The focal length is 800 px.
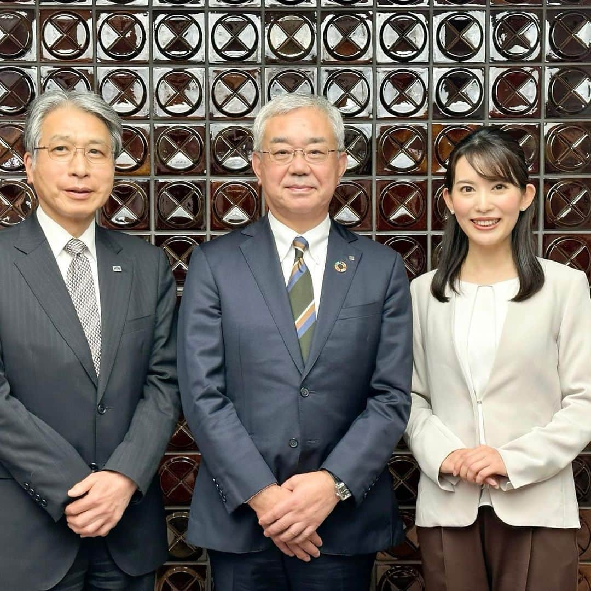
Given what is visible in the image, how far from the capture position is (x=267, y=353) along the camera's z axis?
2.19 m

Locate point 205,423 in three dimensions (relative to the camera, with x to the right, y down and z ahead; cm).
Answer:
(-24, 34, 212)

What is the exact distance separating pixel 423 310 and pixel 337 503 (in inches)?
24.6

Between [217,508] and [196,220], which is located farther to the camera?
[196,220]

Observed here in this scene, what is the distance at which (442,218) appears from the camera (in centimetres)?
301

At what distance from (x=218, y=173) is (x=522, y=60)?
1.21 m

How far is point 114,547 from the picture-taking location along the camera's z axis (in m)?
2.16

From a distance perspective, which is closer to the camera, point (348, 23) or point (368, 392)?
point (368, 392)

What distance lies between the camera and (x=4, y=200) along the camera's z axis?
2.98 meters

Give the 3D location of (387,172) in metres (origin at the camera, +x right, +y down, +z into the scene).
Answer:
(0.35, -0.46, 3.00)

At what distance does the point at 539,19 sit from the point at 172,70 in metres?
1.38

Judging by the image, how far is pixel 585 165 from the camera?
299cm

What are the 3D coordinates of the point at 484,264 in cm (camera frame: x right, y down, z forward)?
(55, -9, 234)

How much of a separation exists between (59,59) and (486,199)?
1.69 meters

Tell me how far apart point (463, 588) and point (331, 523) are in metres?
0.40

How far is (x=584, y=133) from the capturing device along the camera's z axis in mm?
2982

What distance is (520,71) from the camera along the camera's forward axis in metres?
2.98

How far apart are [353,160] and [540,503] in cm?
141

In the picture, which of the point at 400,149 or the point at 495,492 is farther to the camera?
the point at 400,149

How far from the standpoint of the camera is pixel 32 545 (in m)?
2.09

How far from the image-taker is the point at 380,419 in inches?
85.9
